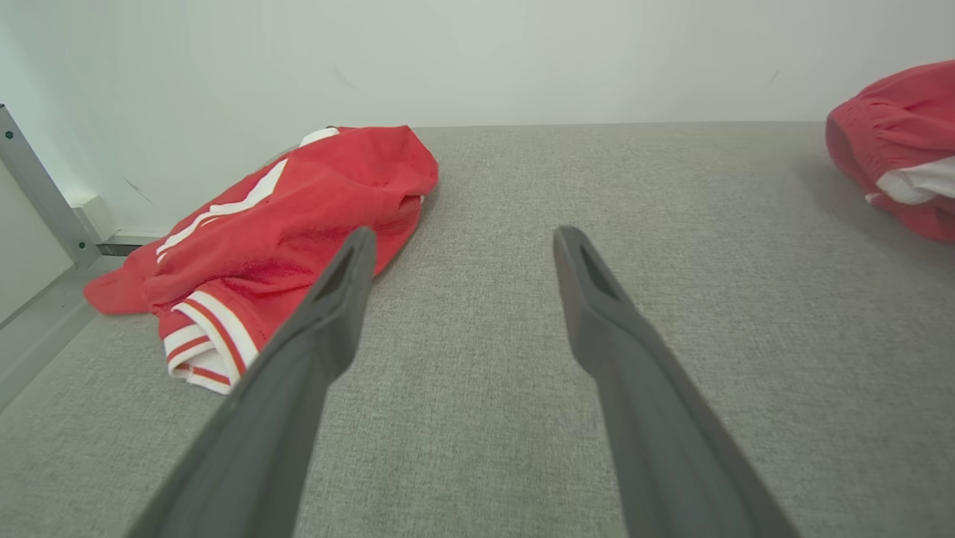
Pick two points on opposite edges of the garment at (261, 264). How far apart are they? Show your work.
Real span: about 19.9 cm
Endpoints: (160, 336), (425, 148)
Apparent span = sqrt((425 - 160)^2 + (336 - 148)^2) = 325 px
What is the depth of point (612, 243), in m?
0.276
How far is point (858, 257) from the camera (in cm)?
24.4
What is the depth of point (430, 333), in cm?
23.9
